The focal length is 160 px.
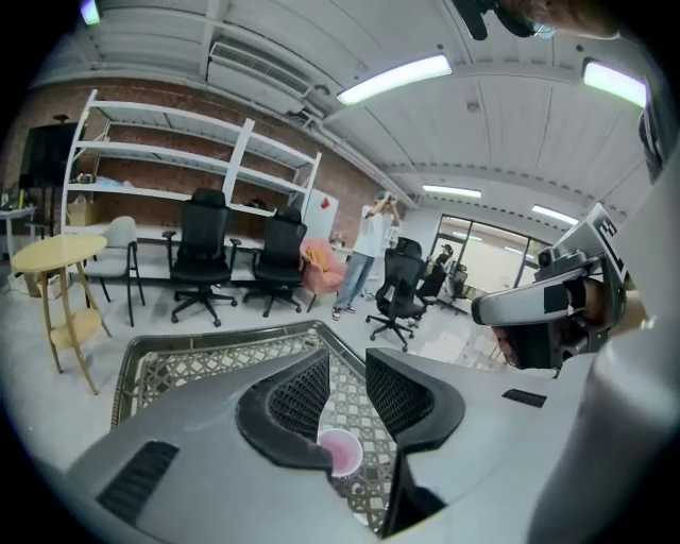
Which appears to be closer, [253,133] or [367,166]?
[253,133]

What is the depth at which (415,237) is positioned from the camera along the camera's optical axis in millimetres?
4321

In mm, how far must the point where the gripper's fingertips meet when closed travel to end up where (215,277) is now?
1343

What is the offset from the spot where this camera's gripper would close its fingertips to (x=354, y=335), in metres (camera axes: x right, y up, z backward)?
(0.108, -0.599, -1.482)

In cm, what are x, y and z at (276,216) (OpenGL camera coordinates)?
(-74.7, 63.4, -167.5)

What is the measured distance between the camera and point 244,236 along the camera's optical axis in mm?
1972

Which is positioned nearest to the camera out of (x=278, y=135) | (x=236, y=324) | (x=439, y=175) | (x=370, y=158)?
(x=236, y=324)

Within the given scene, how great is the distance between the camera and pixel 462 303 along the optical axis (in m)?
3.33

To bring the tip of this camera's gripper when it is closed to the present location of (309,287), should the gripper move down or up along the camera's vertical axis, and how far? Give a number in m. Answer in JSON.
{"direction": "down", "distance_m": 0.119}

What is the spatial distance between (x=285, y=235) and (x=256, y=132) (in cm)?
155.0

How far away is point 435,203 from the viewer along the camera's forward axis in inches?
152.45

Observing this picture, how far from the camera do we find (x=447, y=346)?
1.80 meters

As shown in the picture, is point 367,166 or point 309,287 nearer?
point 309,287

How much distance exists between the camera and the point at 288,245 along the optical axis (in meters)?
1.75

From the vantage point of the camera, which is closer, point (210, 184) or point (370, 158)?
point (210, 184)

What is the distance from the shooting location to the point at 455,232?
3719mm

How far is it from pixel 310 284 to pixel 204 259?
111.0cm

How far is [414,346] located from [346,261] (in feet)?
5.95

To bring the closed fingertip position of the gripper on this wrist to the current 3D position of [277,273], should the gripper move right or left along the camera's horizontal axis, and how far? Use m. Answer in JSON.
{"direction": "left", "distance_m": 0.652}

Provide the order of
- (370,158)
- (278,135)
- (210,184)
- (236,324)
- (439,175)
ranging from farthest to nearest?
(370,158) > (439,175) > (278,135) > (210,184) > (236,324)

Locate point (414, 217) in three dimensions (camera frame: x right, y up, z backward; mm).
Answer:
(2084, 1605, -4293)

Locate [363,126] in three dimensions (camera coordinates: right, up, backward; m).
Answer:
(0.317, 2.225, -1.938)

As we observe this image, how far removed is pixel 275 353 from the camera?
383 millimetres

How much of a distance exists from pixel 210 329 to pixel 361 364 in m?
1.23

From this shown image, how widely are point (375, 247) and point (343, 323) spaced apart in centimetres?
95.7

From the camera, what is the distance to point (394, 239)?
4.11 m

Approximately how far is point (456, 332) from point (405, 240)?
2.11m
